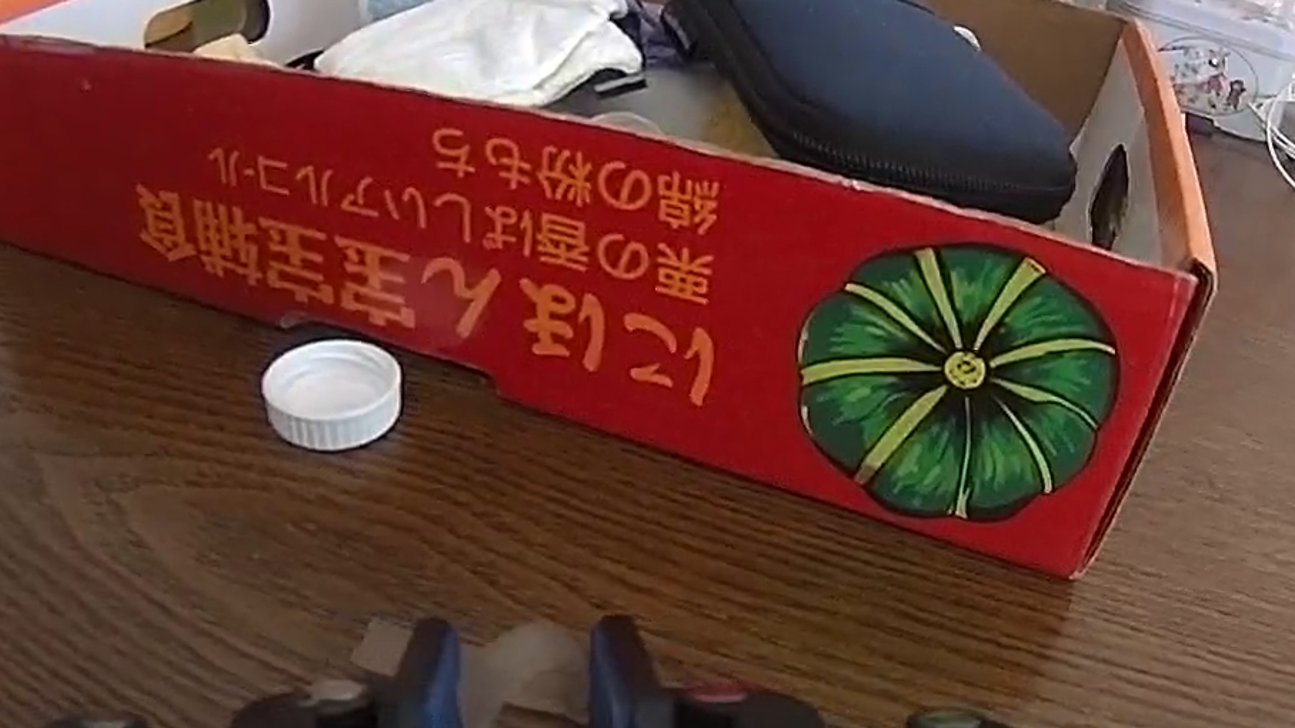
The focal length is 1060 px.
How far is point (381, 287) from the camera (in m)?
0.236
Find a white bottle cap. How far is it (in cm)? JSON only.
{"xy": [333, 396], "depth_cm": 22.9}
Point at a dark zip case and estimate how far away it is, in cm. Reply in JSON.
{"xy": [865, 67], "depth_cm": 20.2}
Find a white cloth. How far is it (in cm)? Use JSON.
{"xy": [494, 39], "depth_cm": 25.1}
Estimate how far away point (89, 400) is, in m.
0.239
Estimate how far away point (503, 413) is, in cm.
23.7
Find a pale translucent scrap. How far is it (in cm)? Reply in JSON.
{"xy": [523, 688], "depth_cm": 15.6}
